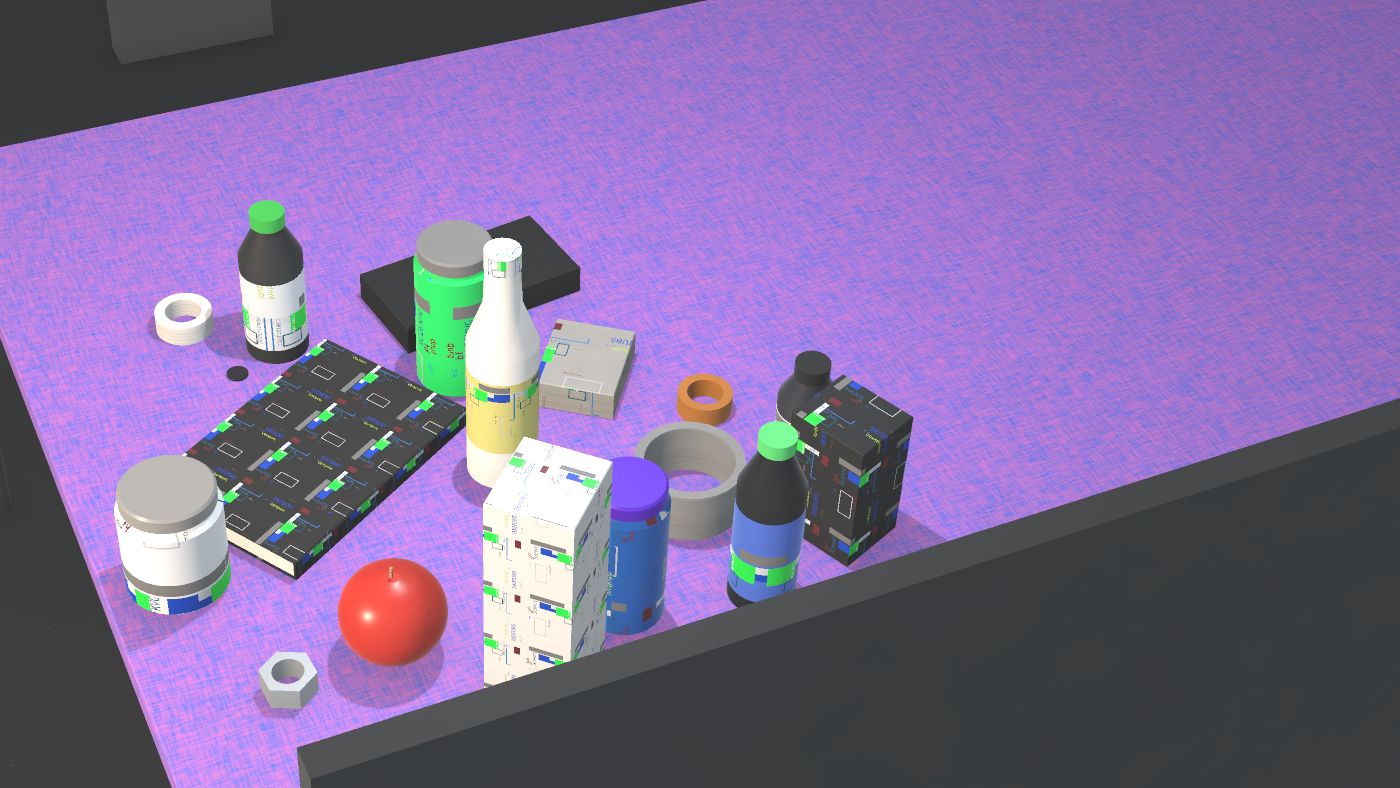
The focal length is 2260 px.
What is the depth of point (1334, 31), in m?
2.51
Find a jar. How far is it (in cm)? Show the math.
Location: (447, 301)
Edge pixels: (431, 390), (456, 220)
Apparent size = √((456 - 431)² + (390 - 220)²) = 172 px
Physical size ≈ 15.5 cm
Depth = focal length × physical size / apparent size = 2260 × 15.5 / 172 = 203.7 cm
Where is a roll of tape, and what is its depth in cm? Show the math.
Location: (703, 457)
Edge pixels: (675, 422), (722, 532)
Apparent size = √((722 - 675)² + (532 - 422)²) = 120 px
Physical size ≈ 10.3 cm
Depth = focal length × physical size / apparent size = 2260 × 10.3 / 120 = 194.0 cm
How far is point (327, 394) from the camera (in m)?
1.94
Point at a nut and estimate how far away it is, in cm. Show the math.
Location: (290, 691)
Edge pixels: (259, 680), (317, 680)
Apparent size = 317 - 259 = 58 px
Physical size ≈ 4.3 cm
Depth = focal length × physical size / apparent size = 2260 × 4.3 / 58 = 167.6 cm
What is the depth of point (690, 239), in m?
2.16
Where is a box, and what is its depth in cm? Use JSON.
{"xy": [545, 560], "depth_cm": 159.9}
